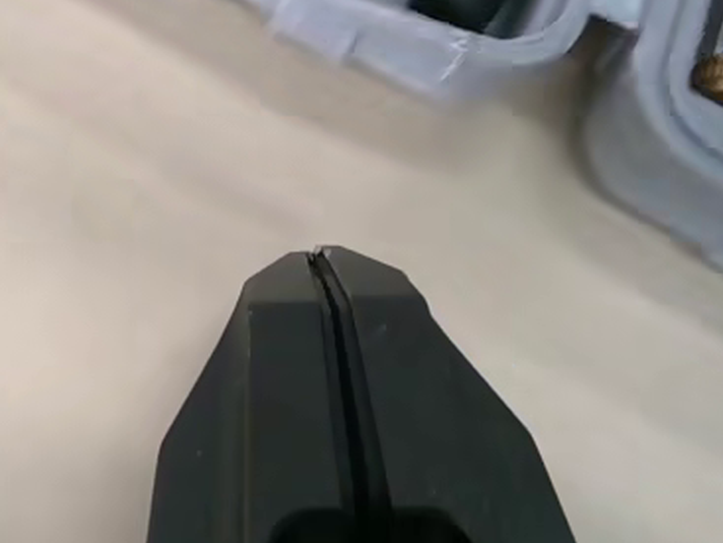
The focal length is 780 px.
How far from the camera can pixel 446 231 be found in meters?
0.114

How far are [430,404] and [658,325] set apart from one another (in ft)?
0.207

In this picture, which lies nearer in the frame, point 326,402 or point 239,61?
point 326,402

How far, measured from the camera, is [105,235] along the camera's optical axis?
0.339 feet

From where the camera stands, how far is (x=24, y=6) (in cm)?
10.9

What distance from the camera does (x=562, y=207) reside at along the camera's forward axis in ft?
0.388

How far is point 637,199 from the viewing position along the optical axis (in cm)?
12.0

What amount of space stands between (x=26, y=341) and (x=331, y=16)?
60 mm

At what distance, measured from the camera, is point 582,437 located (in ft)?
0.368

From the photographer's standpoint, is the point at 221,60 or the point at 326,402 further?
the point at 221,60

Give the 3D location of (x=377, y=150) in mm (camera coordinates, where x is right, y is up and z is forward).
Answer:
(2, 18, 114)

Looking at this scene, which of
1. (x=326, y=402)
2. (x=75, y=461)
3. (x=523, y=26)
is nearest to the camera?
(x=326, y=402)

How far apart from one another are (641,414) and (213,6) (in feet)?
0.282

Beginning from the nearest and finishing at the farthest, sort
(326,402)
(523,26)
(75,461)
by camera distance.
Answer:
(326,402) < (75,461) < (523,26)

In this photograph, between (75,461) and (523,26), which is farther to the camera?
(523,26)

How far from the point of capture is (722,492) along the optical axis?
0.116 m

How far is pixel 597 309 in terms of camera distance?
116 millimetres

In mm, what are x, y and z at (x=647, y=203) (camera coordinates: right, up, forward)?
(42, 10, 120)

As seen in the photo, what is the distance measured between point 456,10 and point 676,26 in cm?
3.5

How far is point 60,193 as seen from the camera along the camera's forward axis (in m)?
0.103

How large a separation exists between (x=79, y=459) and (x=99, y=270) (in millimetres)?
25

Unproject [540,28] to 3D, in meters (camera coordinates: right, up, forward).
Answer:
(0.026, 0.036, 0.115)
